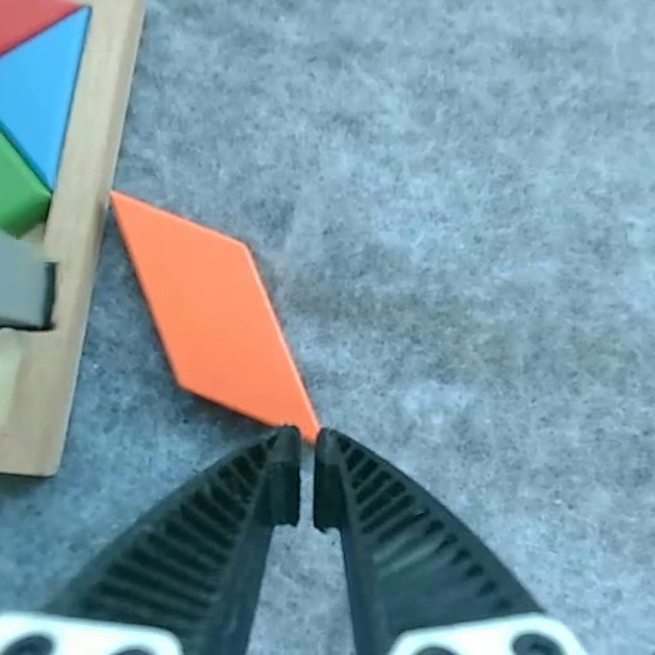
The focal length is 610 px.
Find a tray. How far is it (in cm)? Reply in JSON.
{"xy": [92, 232], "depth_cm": 14.2}
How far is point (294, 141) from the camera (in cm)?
15.6
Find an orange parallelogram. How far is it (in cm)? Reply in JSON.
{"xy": [214, 307], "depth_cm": 13.5}
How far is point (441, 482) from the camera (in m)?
0.143
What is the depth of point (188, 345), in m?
0.134
